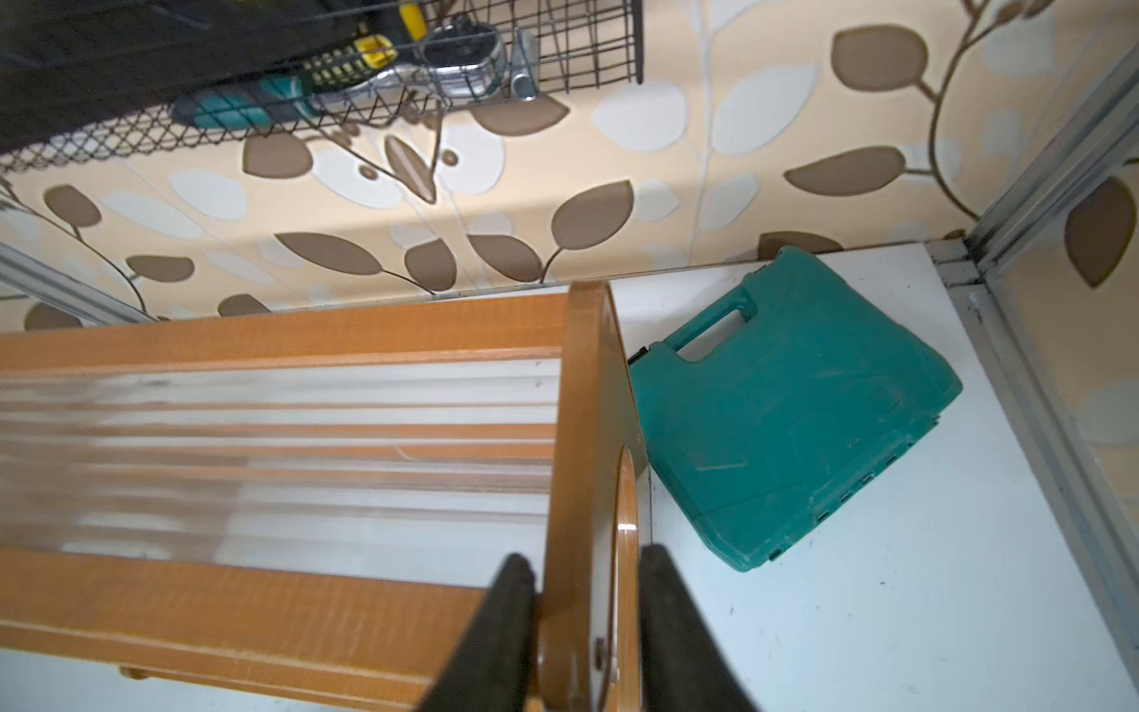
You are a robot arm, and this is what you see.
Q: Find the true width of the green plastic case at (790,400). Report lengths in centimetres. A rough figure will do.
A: 24 centimetres
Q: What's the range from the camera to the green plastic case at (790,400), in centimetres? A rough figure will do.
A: 34 centimetres
